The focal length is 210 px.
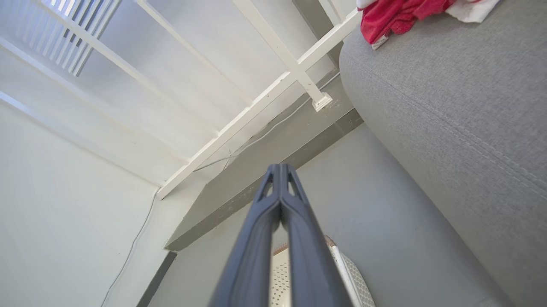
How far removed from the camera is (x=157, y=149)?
1.00m

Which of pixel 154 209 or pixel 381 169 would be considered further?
pixel 154 209

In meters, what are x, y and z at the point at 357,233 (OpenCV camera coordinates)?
(0.207, 0.201, 0.516)

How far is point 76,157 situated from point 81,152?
27 millimetres

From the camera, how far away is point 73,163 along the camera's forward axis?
0.81 metres

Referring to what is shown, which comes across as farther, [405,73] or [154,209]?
[154,209]

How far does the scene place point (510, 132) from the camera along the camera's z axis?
0.15 meters

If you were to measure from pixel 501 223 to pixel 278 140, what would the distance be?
751 millimetres

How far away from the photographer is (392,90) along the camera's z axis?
0.906 feet

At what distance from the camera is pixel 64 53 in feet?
2.32

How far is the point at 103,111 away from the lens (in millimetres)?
748

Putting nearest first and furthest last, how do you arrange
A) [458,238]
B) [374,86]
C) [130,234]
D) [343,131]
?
[374,86], [458,238], [343,131], [130,234]

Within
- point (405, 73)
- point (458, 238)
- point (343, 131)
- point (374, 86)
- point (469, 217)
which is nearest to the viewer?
point (469, 217)

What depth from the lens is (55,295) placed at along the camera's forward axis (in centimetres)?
77.5

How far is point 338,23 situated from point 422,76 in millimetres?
546

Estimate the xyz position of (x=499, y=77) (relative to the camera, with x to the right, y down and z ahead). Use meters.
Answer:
(0.191, -0.065, 0.168)

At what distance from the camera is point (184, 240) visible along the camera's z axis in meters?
1.02

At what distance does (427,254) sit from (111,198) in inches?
44.38

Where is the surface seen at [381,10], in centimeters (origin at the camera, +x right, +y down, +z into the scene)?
(14.1, -18.9, 26.9)

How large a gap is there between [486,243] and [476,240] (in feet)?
0.09

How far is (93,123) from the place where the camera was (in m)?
0.84

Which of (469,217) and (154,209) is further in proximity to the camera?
(154,209)

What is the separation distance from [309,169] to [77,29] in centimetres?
85.1
